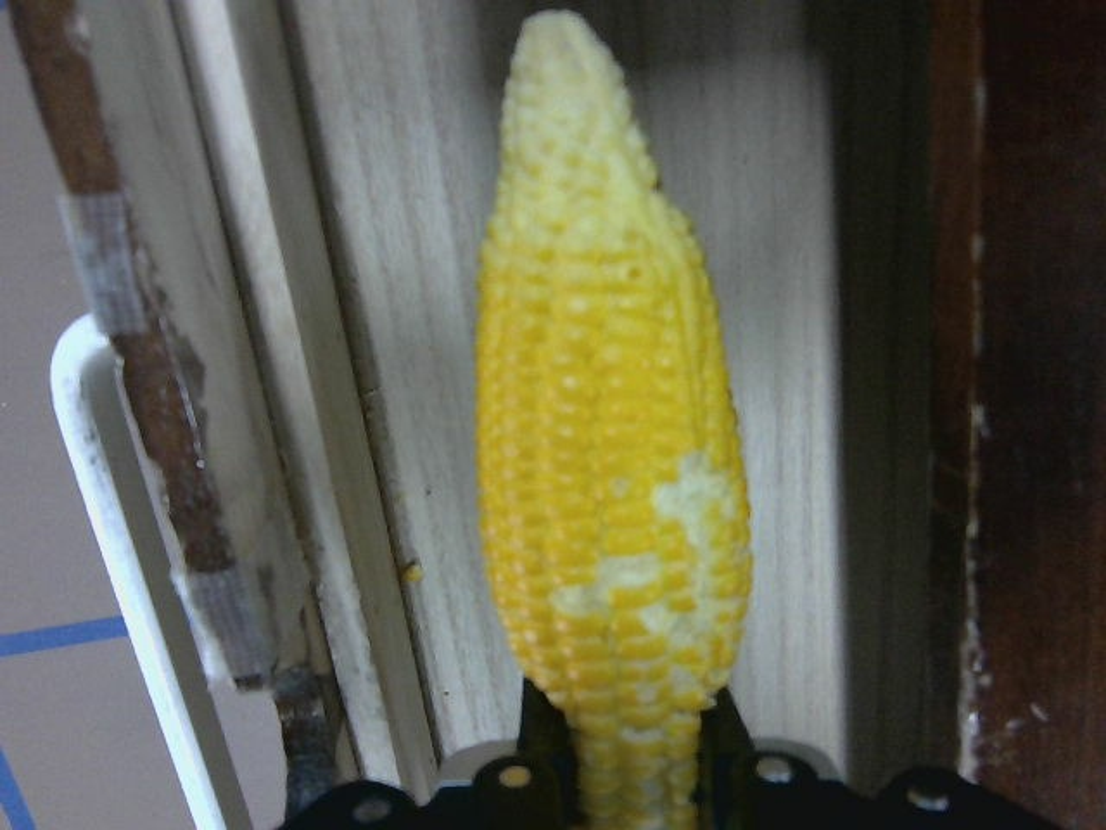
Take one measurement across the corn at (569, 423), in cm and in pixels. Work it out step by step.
True size: about 3.9 cm
Edges: (477, 429), (734, 413)
Size in pixels = sqrt((734 - 477)^2 + (429 - 413)^2) = 257 px
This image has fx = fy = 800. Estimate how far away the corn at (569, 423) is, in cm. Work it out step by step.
Distance = focal length * true size / size in pixels = 800 * 3.9 / 257 = 12.1 cm
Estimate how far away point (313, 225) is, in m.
0.183
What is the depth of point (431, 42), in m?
0.186
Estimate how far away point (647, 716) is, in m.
0.119
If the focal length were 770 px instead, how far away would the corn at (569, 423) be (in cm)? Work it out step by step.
Distance = focal length * true size / size in pixels = 770 * 3.9 / 257 = 11.7 cm
